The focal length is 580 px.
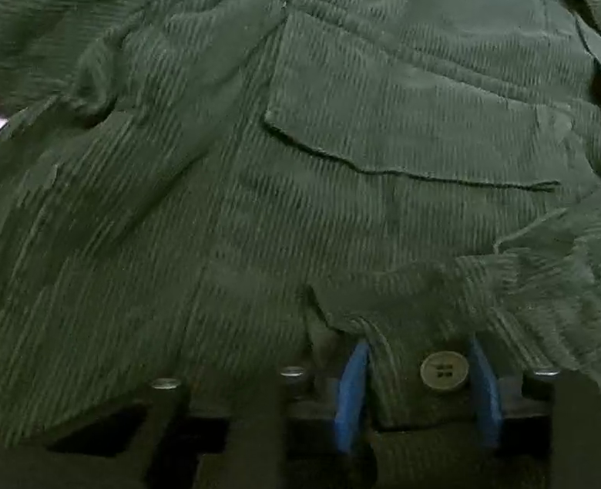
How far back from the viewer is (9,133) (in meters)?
0.17

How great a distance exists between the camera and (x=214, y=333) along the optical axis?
0.17 meters

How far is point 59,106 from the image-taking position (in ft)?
0.59

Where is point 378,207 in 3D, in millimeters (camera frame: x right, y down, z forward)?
(27, -13, 206)

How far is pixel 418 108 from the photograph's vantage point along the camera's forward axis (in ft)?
0.76

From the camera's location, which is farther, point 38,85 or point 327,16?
point 327,16

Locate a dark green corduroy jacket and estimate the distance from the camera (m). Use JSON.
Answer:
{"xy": [334, 48], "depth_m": 0.230}

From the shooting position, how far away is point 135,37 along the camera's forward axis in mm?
191

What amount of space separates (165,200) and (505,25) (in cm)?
19.0

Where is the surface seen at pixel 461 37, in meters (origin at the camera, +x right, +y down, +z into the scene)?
(0.073, -0.097, 0.255)

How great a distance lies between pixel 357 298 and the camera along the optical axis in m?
0.17

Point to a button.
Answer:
(442, 370)

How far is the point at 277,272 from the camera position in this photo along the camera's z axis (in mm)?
185

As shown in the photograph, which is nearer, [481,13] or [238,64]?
[238,64]

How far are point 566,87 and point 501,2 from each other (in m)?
0.06

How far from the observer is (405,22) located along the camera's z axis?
24.8 cm

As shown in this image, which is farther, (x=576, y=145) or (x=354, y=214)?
(x=576, y=145)

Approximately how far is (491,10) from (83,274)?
22.8 cm

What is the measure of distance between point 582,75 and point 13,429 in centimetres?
27.9
